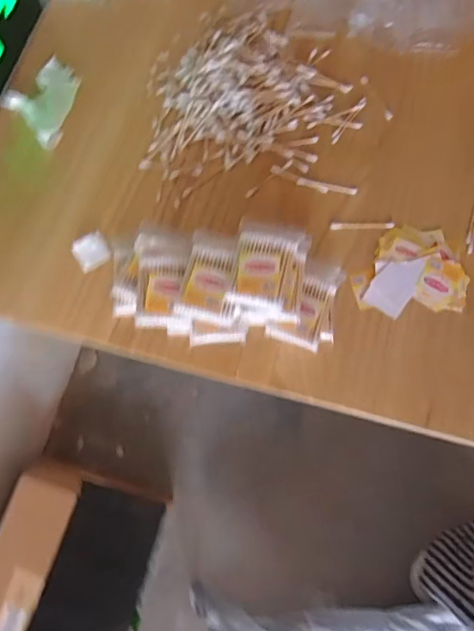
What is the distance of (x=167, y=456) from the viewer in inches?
40.81

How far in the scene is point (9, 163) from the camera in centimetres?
62.8

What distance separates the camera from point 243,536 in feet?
3.168

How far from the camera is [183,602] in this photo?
0.901 meters

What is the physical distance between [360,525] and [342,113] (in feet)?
2.453

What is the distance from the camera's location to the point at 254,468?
102.2 cm

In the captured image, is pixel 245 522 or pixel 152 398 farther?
pixel 152 398

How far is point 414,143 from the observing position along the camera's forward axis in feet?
2.055

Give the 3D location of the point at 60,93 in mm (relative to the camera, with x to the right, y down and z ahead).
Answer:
(-225, -284, 625)

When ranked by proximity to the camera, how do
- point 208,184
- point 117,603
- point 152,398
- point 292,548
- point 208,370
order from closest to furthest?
point 208,370
point 208,184
point 117,603
point 292,548
point 152,398

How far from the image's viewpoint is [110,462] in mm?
1019

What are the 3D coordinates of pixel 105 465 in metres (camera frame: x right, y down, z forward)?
(-0.267, 0.305, 1.017)

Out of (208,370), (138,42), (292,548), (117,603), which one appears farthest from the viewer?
(292,548)

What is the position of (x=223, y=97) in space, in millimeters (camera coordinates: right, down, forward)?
(-17, -267, 595)

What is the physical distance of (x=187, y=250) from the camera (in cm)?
52.6

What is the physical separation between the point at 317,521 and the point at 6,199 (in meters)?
0.785

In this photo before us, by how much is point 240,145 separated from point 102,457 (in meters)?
0.711

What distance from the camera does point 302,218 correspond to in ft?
1.909

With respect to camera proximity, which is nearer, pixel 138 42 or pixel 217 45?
pixel 217 45

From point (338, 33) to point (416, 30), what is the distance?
4.12 inches

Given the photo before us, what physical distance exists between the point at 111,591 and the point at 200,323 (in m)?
0.607

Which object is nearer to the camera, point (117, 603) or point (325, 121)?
point (325, 121)

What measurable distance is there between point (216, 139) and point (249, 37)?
161mm
